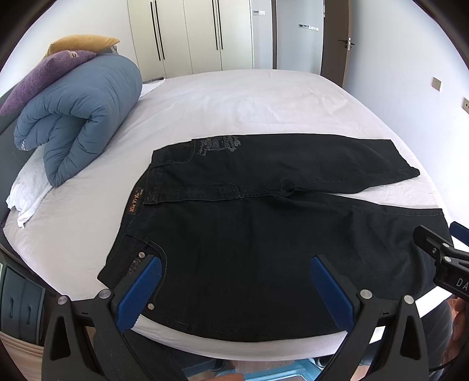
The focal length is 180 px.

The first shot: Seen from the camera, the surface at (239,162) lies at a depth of 37.9 cm.
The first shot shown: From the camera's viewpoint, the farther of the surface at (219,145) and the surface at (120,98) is the surface at (120,98).
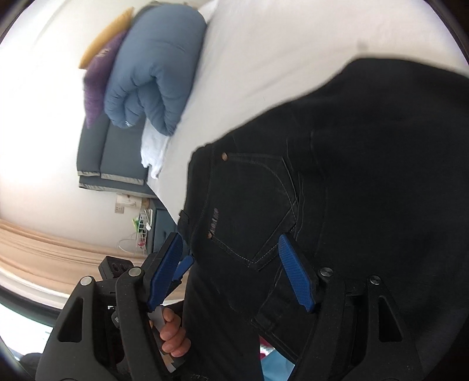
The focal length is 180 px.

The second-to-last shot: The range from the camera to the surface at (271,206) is 31.0 cm.
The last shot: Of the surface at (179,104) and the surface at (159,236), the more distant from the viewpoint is the surface at (159,236).
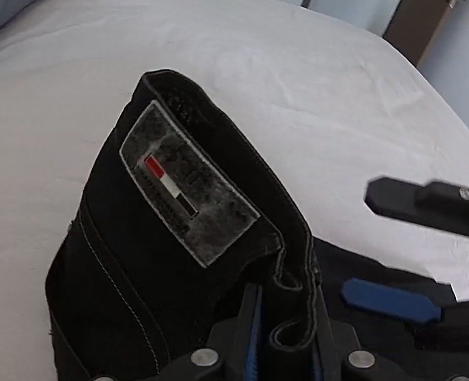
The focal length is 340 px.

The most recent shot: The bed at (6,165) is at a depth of 30.0 cm.
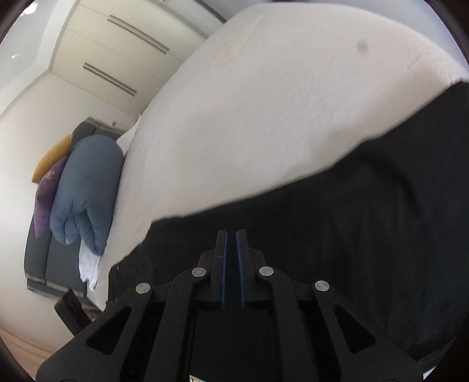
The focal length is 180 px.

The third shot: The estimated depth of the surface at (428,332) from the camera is 16.0 cm.
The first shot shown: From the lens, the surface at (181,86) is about 80.8 cm away.
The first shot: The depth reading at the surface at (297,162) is 36.7 cm.
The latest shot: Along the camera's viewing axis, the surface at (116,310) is 5.0 cm out.
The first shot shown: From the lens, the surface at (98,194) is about 37.5 cm away.
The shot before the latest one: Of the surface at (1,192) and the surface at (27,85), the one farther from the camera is the surface at (27,85).
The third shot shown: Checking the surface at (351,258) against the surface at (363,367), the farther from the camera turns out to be the surface at (351,258).
